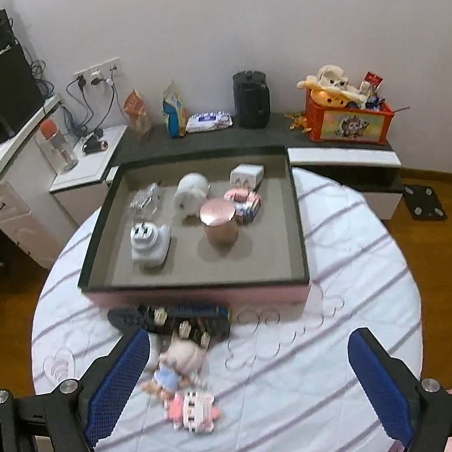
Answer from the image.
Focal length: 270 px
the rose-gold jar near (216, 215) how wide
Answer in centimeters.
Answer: ~3.9 cm
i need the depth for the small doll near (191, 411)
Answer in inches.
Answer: ~9.5 in
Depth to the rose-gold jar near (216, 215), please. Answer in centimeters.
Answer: ~32.8 cm
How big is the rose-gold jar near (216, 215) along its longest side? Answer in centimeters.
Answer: ~6.2 cm
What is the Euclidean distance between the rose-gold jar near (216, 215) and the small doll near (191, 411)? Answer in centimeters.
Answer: ~22.6 cm
